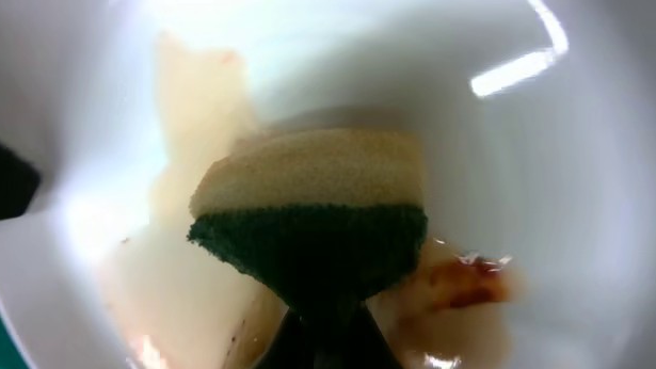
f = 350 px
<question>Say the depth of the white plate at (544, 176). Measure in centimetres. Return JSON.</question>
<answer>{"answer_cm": 7.9}</answer>
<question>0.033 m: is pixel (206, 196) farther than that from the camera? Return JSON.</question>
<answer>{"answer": true}</answer>
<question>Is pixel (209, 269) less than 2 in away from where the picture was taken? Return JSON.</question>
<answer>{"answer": false}</answer>
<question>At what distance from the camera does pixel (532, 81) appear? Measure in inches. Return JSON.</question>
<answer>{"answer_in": 3.0}</answer>
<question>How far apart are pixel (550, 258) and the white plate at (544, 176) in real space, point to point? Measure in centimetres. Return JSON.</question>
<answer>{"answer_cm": 2.0}</answer>
